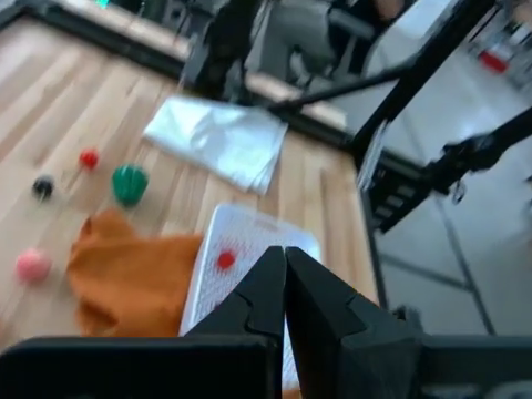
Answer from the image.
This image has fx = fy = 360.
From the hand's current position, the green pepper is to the left.
